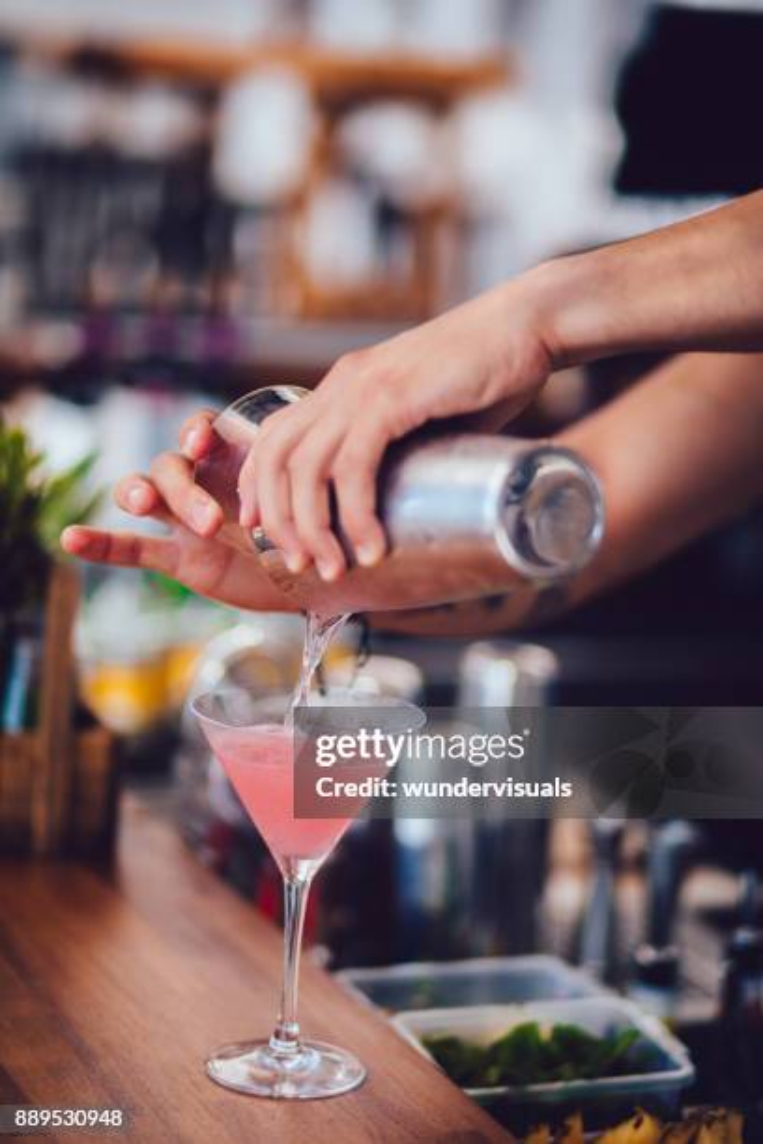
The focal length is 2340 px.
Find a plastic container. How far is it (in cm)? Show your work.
Pixel: (565, 1092)
Edge pixels: (397, 1029), (692, 1081)
Size in pixels = √((692 − 397)² + (1081 − 1029)²) = 300 px
Physical size ≈ 14.1 cm
Depth = focal length × physical size / size in pixels = 2340 × 14.1 / 300 = 110.0 cm
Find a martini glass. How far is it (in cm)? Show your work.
Pixel: (298, 862)
Edge pixels: (287, 1098), (290, 698)
Size in pixels = √((290 − 287)² + (1098 − 698)²) = 400 px
Physical size ≈ 18.1 cm
Depth = focal length × physical size / size in pixels = 2340 × 18.1 / 400 = 105.9 cm
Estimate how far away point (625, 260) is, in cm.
96.8
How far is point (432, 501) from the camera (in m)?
0.916
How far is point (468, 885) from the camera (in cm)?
152.7
